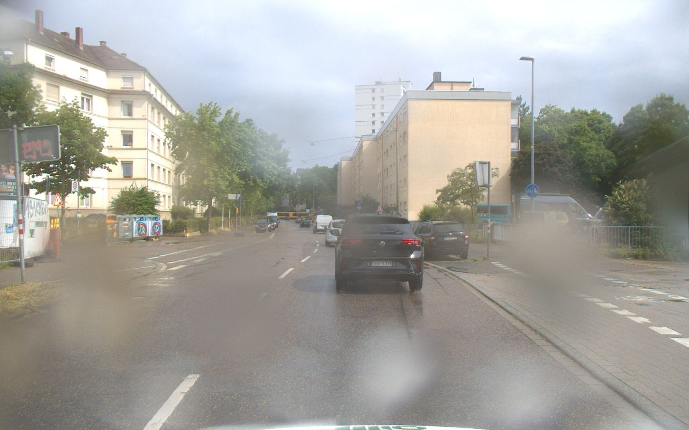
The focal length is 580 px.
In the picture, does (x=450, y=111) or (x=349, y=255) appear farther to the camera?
(x=450, y=111)

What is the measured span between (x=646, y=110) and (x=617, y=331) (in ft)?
236

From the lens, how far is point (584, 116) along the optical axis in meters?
74.0

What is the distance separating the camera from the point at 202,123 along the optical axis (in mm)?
47507

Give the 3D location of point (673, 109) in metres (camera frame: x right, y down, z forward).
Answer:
(38.93, -11.74, 69.68)

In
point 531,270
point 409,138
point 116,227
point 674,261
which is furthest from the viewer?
point 409,138

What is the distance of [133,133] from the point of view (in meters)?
60.4

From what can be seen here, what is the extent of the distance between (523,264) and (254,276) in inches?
347

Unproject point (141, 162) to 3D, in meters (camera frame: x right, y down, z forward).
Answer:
(-21.77, -4.89, 60.42)

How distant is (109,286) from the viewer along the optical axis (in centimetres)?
1286

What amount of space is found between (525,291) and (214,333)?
6.47m

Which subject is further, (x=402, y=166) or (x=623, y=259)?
(x=402, y=166)

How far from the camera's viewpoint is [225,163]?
48460mm

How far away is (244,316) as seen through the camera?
28.1 ft

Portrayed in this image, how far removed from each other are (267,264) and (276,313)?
990 cm

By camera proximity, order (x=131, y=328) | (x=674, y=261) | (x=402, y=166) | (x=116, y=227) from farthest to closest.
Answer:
(x=402, y=166), (x=116, y=227), (x=674, y=261), (x=131, y=328)

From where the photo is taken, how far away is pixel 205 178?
47169mm

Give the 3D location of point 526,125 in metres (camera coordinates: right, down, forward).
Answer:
(22.86, -10.69, 75.17)

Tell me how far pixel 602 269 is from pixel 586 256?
395cm

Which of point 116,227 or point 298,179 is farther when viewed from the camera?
point 298,179

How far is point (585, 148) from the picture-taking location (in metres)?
68.6

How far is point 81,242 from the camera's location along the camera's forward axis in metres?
35.2

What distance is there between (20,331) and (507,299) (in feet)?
25.2
